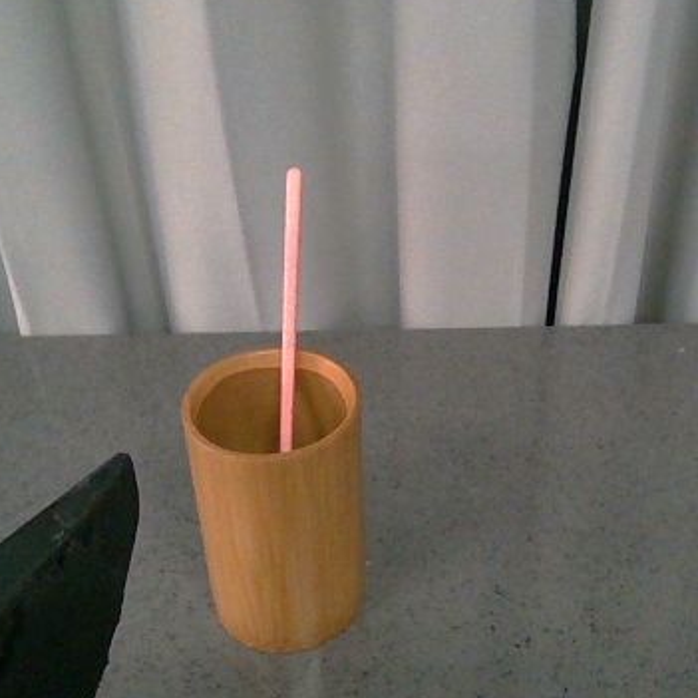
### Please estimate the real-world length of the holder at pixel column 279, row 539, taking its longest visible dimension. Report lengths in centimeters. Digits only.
14.8

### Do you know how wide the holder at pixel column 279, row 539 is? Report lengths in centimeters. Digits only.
7.5

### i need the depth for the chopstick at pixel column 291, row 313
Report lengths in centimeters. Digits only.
39.4

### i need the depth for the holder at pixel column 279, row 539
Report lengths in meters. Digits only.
0.352

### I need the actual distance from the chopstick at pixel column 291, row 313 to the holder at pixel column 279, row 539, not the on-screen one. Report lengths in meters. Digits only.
0.109

